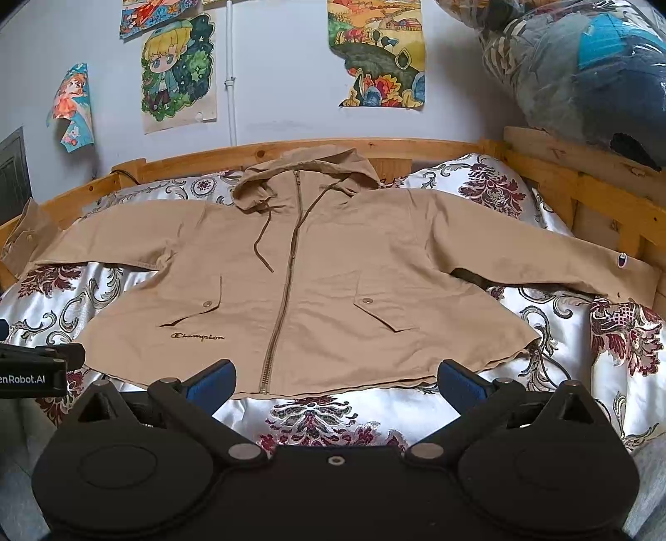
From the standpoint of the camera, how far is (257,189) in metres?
0.68

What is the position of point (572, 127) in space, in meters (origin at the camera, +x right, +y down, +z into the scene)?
(0.413, -0.278, 0.373)

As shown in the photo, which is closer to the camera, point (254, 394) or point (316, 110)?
point (254, 394)

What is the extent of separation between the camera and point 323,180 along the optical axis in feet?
2.25

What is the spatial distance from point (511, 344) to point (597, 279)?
209 mm

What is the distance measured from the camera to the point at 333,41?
2.101 feet

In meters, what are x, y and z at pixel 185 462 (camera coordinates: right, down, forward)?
(-0.029, 0.034, 0.047)

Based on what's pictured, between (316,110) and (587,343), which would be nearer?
(587,343)

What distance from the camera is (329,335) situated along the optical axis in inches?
15.10

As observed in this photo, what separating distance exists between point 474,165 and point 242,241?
536 millimetres

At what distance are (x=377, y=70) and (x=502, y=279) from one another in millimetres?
649

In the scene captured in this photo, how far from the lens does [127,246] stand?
49.0 cm

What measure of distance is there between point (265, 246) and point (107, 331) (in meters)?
0.33

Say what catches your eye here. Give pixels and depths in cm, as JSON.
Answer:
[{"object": "satin floral bedspread", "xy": [583, 333], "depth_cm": 26.0}, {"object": "tan hooded zip jacket", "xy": [325, 283], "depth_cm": 49.7}]

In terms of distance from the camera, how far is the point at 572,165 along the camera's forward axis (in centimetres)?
44.6

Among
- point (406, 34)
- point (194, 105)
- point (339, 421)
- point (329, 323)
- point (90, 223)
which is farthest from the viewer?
point (194, 105)

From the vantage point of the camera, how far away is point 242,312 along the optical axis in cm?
43.2

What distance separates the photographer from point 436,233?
53.0cm
